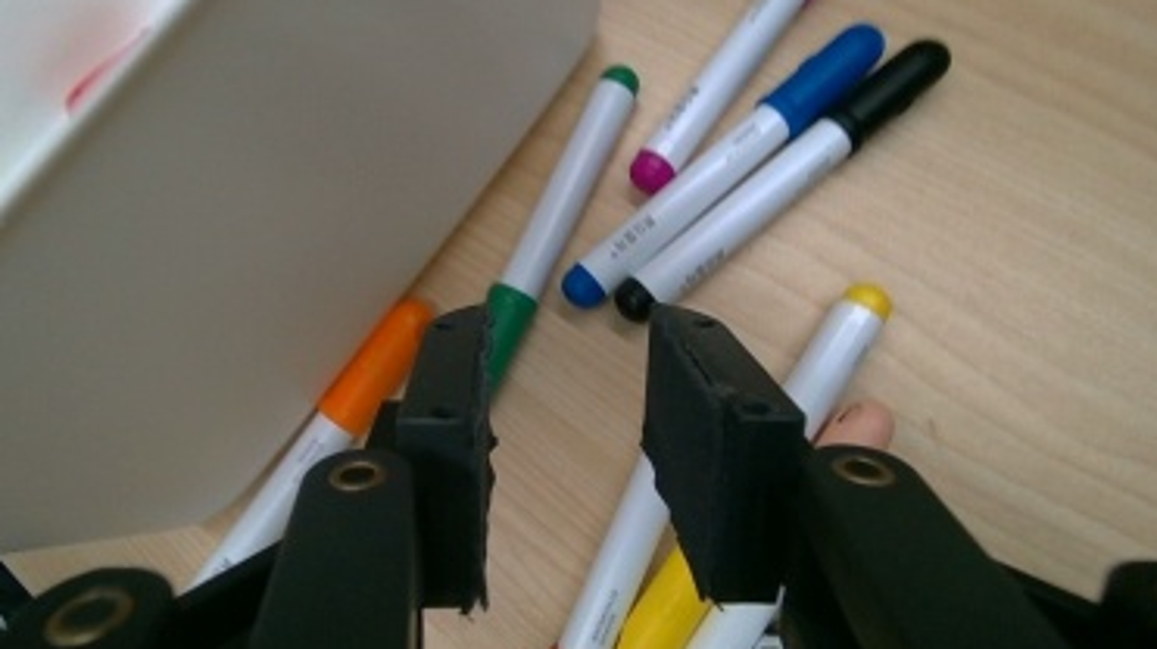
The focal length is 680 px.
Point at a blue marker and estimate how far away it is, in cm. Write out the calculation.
Position in the image: (824, 76)
Edges: (569, 299), (878, 31)
Span in the image = √((878 − 569)² + (299 − 31)²) = 409 px
Real span ≈ 13.5 cm
Depth = focal length × real span ÷ span in the image = 680 × 13.5 ÷ 409 = 22.4 cm
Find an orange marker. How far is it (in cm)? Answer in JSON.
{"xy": [372, 379], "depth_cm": 21.7}
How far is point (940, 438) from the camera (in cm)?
20.1
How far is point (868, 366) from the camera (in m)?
0.209
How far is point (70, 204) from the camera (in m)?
0.100
